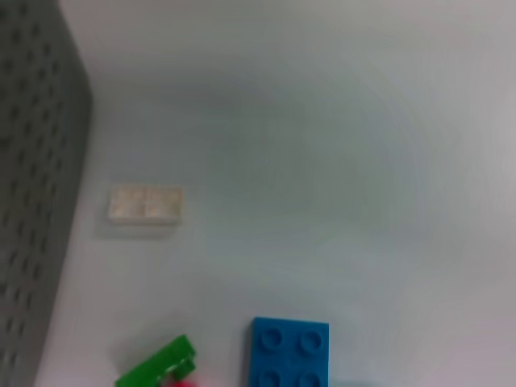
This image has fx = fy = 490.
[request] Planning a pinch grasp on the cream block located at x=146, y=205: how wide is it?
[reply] roughly 0.019 meters
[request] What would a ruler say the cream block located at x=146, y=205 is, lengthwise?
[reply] roughly 0.032 meters
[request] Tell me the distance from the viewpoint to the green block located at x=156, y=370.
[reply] roughly 0.189 meters
